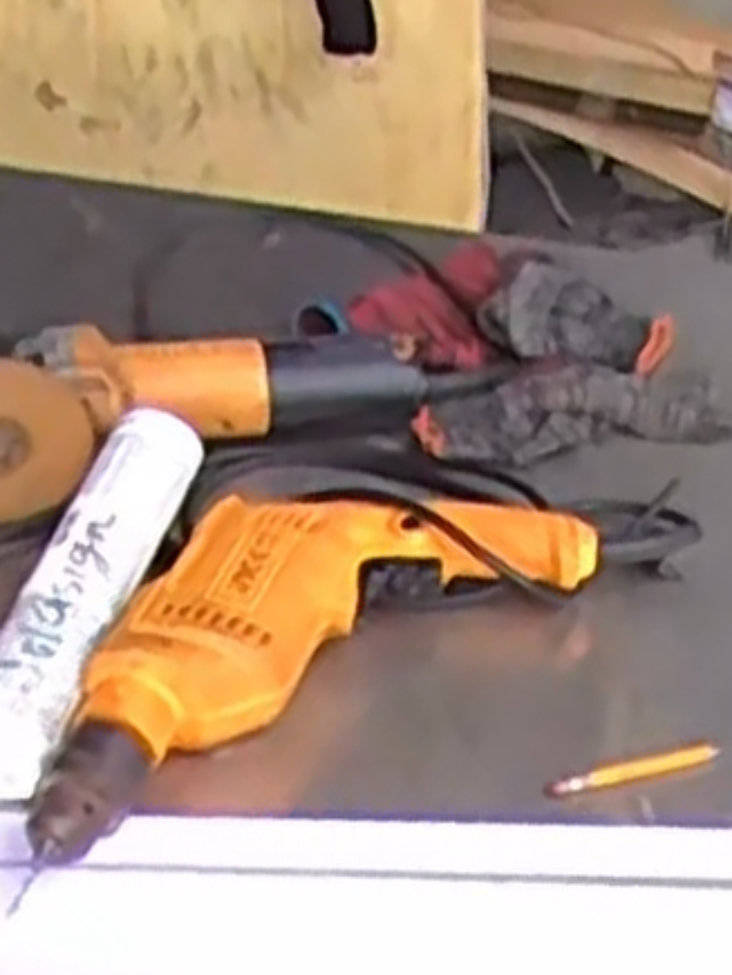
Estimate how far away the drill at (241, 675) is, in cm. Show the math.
Edge pixels: (8, 907), (597, 569)
True span: about 33.3 cm
Span in the image = sqrt((597 - 8)^2 + (907 - 569)^2) = 679 px
Focal length: about 1740 px
Distance from the camera = focal length * true span / span in the image = 1740 * 33.3 / 679 = 85.3 cm
